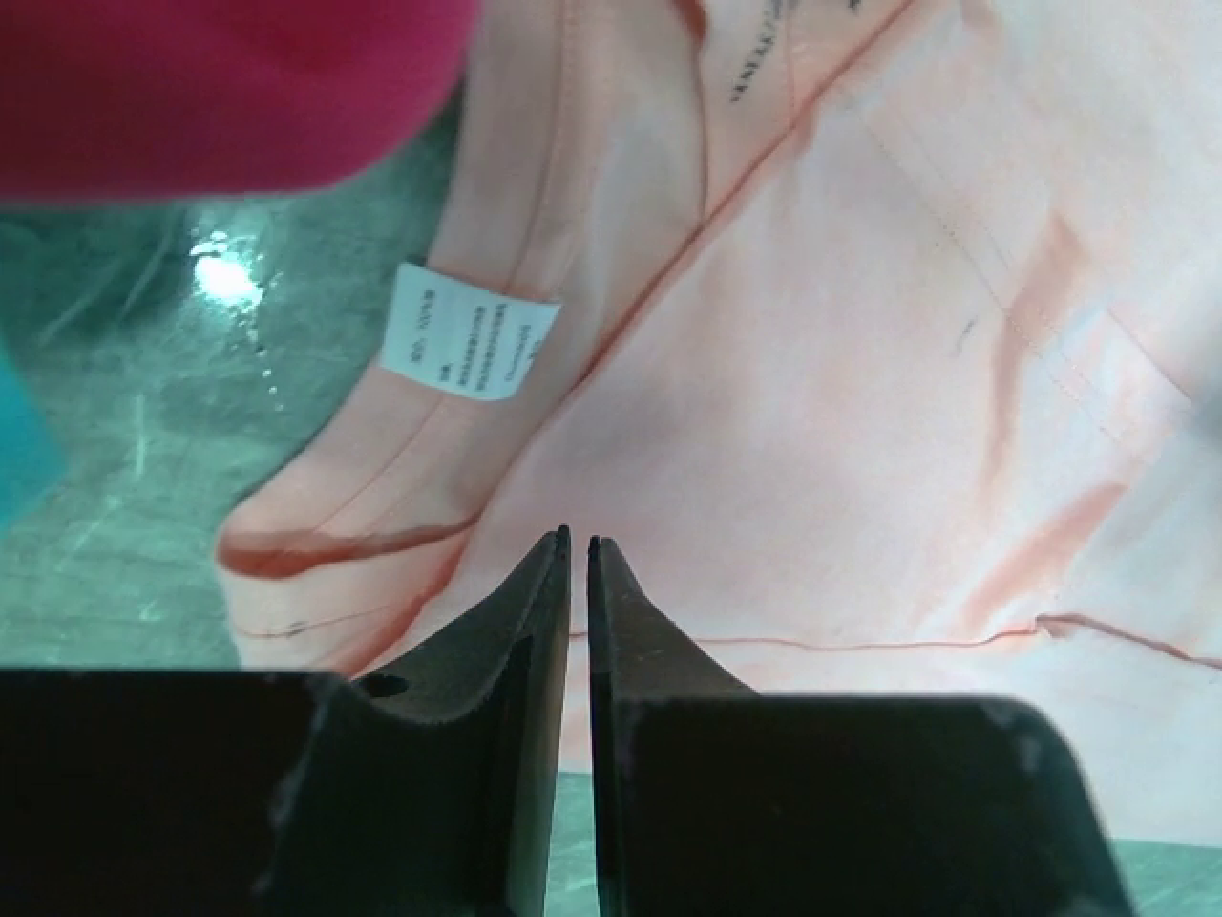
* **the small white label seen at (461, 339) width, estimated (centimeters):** 3.3
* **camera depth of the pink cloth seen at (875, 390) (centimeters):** 21.2
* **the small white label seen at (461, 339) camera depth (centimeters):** 17.1
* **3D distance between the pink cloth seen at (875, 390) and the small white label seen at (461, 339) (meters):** 0.118
